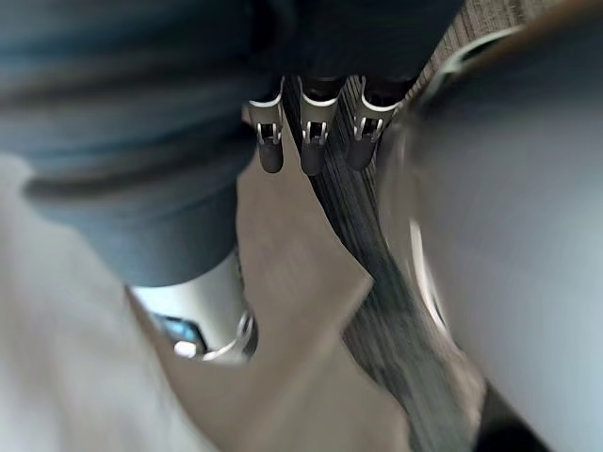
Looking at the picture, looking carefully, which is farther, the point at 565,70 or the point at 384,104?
the point at 384,104

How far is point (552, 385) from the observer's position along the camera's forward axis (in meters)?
0.092

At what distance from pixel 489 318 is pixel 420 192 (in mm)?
61

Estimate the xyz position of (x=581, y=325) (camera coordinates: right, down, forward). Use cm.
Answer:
(8.0, 2.4, 7.7)

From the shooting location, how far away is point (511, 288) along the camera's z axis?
0.098 m

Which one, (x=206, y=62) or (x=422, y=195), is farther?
(x=422, y=195)

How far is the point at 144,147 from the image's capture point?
56mm

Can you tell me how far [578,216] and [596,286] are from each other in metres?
0.019

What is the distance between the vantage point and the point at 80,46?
0.134 ft

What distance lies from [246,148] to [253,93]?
13 millimetres

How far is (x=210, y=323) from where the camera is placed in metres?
0.120

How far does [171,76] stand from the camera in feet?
0.160

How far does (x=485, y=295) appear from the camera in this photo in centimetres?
11.1

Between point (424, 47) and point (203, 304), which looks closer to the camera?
point (424, 47)

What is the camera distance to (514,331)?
101mm

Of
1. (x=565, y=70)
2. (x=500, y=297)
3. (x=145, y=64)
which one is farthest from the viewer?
(x=500, y=297)

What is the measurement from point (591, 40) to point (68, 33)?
110 millimetres

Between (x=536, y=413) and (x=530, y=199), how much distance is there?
0.079 metres

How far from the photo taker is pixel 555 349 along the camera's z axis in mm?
86

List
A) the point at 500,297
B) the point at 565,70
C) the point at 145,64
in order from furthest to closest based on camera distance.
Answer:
the point at 500,297 → the point at 565,70 → the point at 145,64

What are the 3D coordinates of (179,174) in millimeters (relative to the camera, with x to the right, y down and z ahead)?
(-25, -14, 62)

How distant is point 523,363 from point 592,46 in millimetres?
98

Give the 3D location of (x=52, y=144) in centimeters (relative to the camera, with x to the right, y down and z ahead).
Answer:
(-4.4, -1.7, 5.1)
